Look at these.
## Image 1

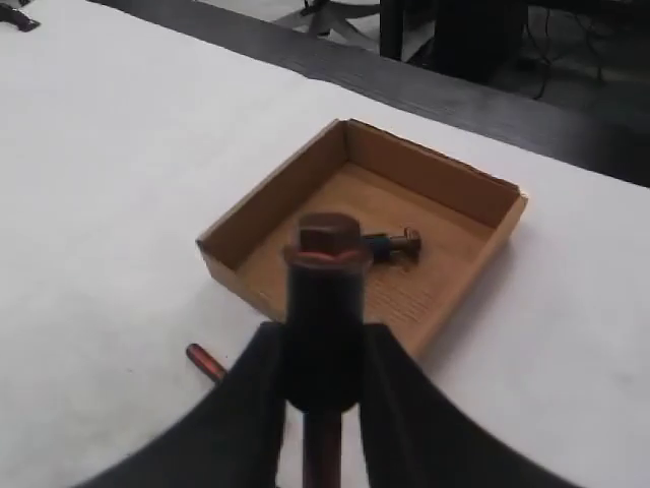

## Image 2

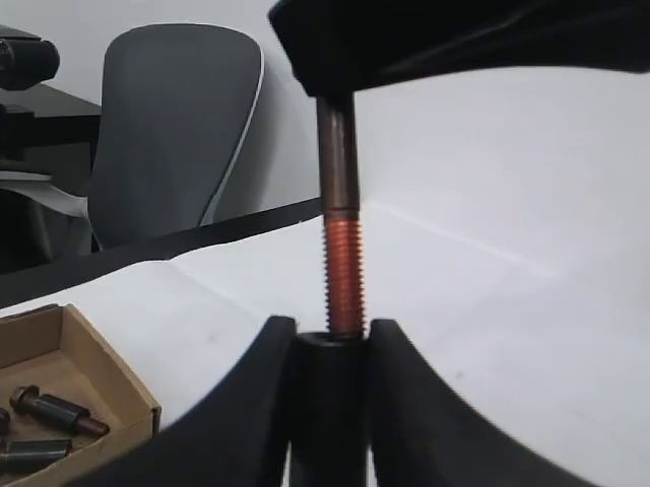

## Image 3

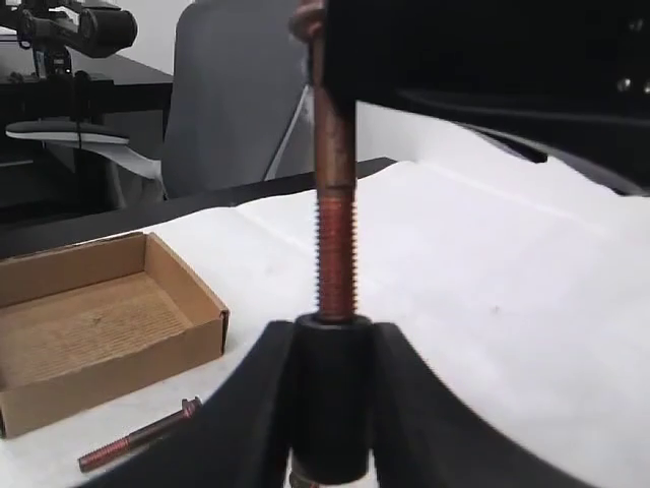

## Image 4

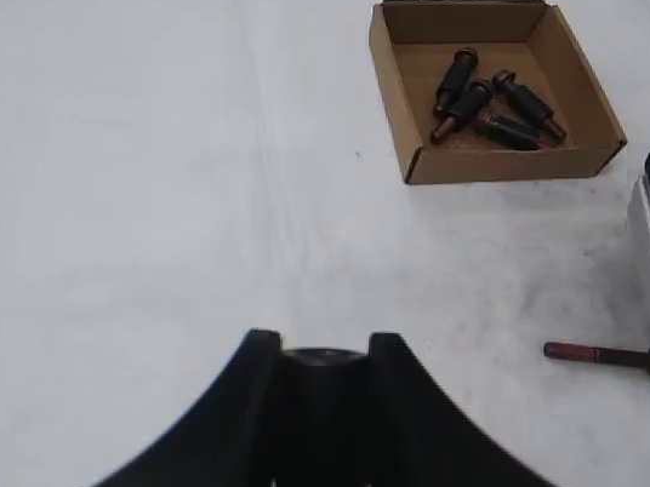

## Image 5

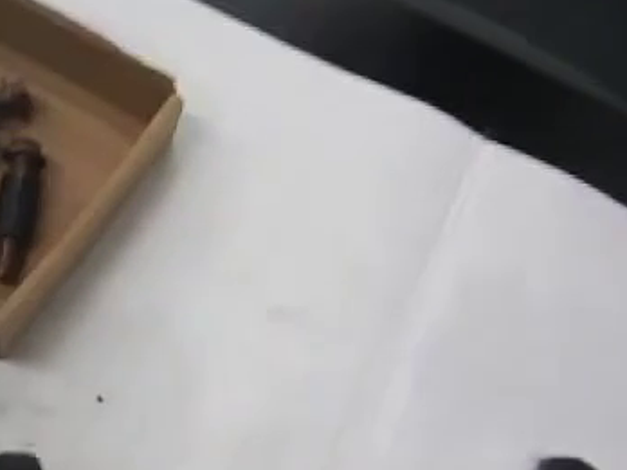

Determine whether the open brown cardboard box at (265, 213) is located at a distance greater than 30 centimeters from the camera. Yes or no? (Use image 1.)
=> yes
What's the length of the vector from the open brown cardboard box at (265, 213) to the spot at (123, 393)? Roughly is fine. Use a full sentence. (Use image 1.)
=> The distance of the open brown cardboard box at (265, 213) from the spot at (123, 393) is about 15 centimeters.
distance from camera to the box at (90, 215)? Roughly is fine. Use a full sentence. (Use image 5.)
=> From the lens, the box at (90, 215) is about 39 centimeters away.
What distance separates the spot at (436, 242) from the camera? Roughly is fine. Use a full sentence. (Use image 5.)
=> The distance between the lens and the spot at (436, 242) is 48 centimeters.
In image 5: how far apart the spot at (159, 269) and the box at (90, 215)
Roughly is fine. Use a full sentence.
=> A straight line from the spot at (159, 269) to the box at (90, 215) would be 5 centimeters long.
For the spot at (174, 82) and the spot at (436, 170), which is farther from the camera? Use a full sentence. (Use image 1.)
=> Out of the spot at (174, 82) and the spot at (436, 170), the one further from the camera is the spot at (174, 82).
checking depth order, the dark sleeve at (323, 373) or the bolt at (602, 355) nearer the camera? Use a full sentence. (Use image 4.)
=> Between the dark sleeve at (323, 373) and the bolt at (602, 355), the lens is nearest to the dark sleeve.
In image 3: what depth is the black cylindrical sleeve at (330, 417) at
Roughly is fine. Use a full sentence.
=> The black cylindrical sleeve at (330, 417) has a depth from the camera of 10 centimeters.
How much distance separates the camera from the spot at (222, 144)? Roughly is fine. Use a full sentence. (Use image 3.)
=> The scene depth at the spot at (222, 144) is 109 centimeters.
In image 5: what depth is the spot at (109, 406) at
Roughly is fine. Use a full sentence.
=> The camera is separated from the spot at (109, 406) by 40 centimeters.
